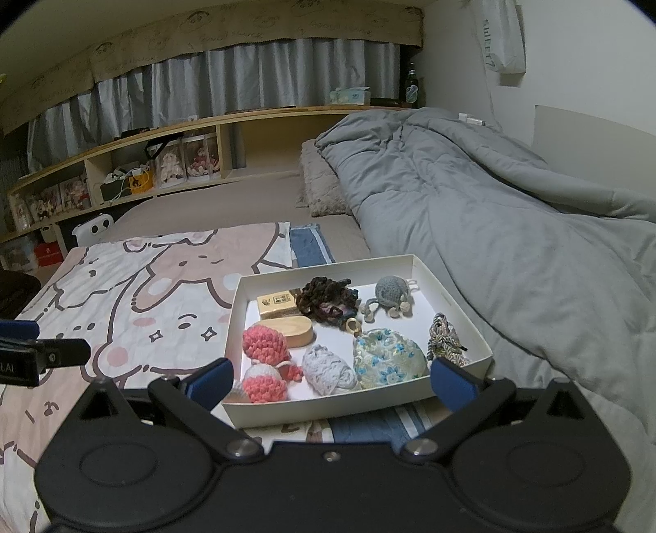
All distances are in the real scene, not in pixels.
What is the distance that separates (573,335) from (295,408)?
0.31 metres

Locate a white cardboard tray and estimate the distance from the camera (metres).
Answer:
(452, 306), 0.421 metres

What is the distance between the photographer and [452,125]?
0.80 m

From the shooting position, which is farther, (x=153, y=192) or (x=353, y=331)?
(x=153, y=192)

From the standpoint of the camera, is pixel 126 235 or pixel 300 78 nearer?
pixel 126 235

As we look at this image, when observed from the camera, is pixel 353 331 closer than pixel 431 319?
Yes

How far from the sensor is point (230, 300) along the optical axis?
537 mm

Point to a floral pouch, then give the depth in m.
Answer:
(388, 361), 0.351 m

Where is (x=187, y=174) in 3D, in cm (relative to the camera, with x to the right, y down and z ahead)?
(-68.5, -51.9, 124.3)

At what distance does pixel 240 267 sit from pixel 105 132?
1.43 metres

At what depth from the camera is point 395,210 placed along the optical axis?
66.2cm

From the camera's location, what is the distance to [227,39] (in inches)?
42.22

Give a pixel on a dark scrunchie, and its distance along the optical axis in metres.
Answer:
(328, 297), 0.455 metres

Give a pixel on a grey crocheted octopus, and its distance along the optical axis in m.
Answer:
[390,293], 0.464 m

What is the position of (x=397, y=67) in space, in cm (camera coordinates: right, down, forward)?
(33.5, -116.4, 130.9)

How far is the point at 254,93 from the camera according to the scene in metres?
1.29

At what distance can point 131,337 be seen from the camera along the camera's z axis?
439mm

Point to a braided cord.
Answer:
[443, 334]

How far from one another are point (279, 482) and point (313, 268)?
1.585 ft

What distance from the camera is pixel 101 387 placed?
2.60 inches

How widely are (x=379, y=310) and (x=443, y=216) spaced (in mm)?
222

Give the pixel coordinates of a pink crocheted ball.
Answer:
(264,342)

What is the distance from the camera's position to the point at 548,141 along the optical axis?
0.68 meters
